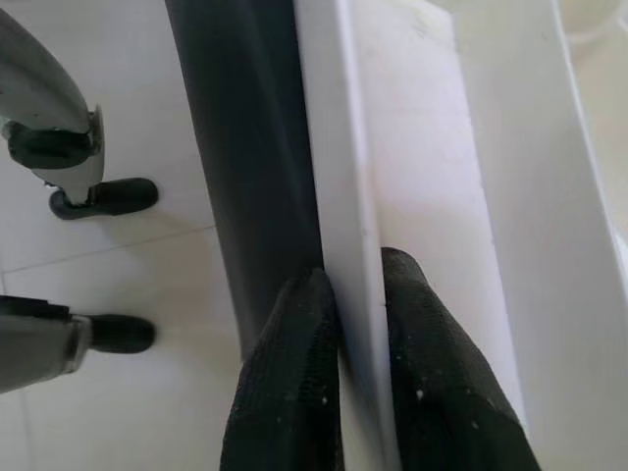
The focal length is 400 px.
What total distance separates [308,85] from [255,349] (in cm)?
7.2

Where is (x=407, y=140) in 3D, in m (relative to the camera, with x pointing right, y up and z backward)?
(0.035, 0.034, -0.148)

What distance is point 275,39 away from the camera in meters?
0.12

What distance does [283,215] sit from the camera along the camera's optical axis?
0.358 ft

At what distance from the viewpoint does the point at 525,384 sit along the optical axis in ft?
0.47

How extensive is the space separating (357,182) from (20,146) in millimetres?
404

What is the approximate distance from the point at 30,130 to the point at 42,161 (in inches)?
1.56

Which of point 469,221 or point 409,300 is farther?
point 469,221

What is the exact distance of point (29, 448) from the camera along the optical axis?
0.60m

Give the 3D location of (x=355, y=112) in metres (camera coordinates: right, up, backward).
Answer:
(0.007, 0.021, -0.070)

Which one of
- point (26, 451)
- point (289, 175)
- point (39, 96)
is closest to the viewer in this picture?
point (289, 175)

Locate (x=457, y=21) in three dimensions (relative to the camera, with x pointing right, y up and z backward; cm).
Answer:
(6.3, 9.1, -17.2)

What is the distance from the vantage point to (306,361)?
0.06m

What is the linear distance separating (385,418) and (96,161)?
46.1cm

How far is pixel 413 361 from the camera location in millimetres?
61

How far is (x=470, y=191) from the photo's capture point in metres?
0.16

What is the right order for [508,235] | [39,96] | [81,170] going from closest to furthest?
[508,235], [39,96], [81,170]

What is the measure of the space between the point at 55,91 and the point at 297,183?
0.985ft

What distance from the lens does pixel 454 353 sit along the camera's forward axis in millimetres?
61

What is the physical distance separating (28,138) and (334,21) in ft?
1.26

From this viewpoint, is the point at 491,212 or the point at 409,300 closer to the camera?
the point at 409,300

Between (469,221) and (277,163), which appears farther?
(469,221)

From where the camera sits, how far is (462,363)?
0.198 feet
